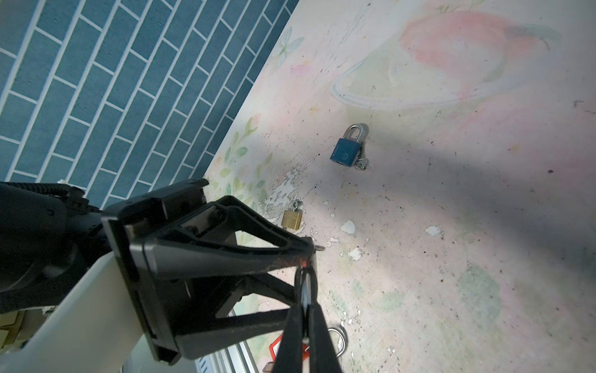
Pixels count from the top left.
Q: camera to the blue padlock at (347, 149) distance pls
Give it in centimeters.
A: 31.5
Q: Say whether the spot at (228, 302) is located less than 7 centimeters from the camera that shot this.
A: no
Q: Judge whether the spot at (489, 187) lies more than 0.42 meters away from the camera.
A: no
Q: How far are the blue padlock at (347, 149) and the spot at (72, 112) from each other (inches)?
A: 23.9
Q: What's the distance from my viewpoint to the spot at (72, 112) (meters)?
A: 0.466
